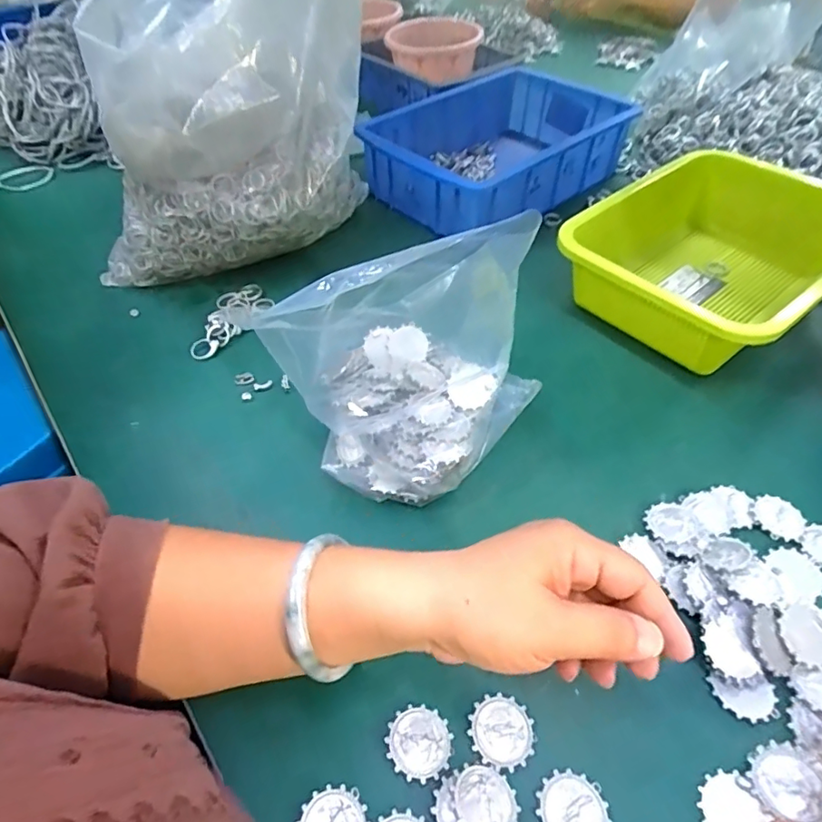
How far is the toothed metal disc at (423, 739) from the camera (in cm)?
27.9
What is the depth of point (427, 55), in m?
0.836
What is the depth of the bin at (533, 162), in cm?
67.5
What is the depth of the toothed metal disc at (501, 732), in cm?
28.2
